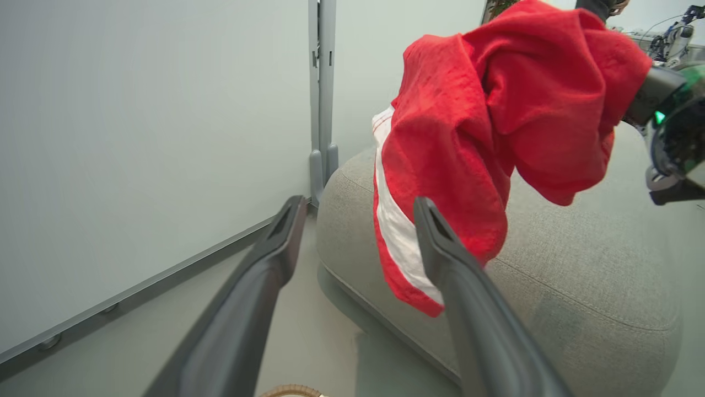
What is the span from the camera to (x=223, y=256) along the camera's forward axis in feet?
2.435

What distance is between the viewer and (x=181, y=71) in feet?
1.513

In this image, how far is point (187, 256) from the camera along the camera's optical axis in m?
0.629

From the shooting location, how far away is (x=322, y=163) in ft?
2.774

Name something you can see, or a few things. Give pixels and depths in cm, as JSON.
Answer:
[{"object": "seat", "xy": [584, 275], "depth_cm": 31.6}]

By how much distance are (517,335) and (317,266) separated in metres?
0.711

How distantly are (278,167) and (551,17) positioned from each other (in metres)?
0.665

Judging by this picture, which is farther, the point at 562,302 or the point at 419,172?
the point at 562,302

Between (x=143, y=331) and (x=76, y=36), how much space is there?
554 millimetres

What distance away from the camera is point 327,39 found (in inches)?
26.19

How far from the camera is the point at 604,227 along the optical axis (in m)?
0.364

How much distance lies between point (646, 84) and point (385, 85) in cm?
86.4

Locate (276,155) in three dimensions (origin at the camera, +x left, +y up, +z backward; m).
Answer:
(0.197, 0.115, -0.700)

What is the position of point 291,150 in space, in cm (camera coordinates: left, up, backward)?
(16.4, 13.2, -73.1)

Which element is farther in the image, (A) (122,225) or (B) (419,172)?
(A) (122,225)

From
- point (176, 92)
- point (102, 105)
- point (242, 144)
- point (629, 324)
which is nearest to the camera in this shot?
point (629, 324)

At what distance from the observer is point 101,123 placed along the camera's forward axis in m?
0.407

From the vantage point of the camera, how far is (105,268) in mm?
502
